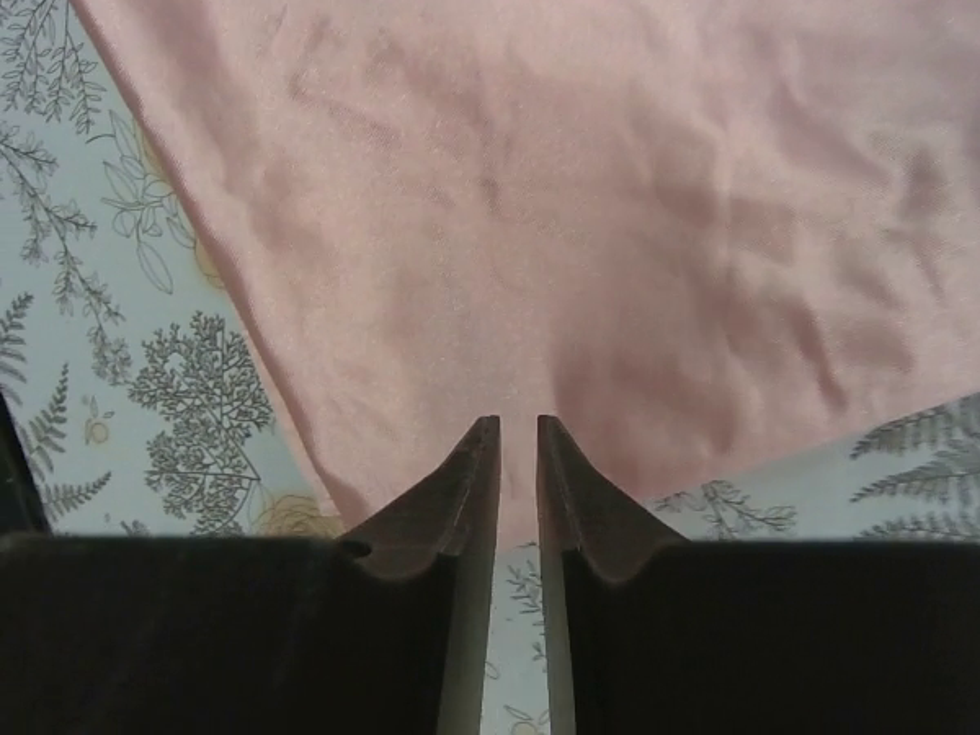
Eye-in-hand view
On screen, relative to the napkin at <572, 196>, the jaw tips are lower.
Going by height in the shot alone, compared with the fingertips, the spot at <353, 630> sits lower.
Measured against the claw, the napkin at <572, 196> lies right.
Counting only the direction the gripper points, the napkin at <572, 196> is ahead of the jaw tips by 0.071 m.
